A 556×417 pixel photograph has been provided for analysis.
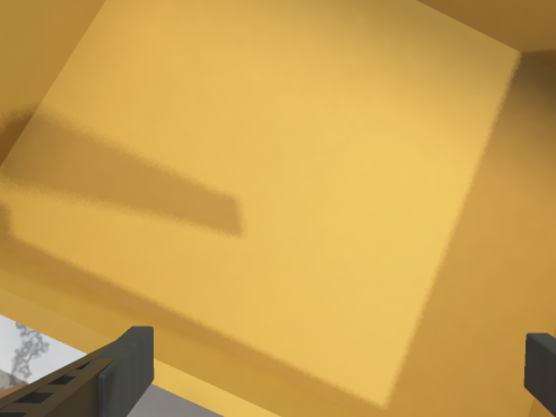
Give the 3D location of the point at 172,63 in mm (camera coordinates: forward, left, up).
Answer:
(251, 55, 76)

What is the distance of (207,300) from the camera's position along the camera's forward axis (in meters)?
0.232

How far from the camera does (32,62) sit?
0.724 feet

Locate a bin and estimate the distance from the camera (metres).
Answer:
(316, 171), 0.247 metres

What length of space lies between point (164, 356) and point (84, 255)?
0.322ft

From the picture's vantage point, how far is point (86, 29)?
9.83 inches

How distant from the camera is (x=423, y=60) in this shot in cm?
26.3

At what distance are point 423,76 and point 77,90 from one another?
0.604 feet

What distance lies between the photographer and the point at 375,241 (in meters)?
0.243

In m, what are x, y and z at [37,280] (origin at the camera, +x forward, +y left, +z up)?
(0.187, 0.092, -0.028)

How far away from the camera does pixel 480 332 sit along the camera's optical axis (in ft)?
0.786

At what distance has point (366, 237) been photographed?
243mm

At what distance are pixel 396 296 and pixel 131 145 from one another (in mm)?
154

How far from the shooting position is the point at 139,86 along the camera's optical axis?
247mm

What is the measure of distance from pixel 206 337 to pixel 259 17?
0.171 m
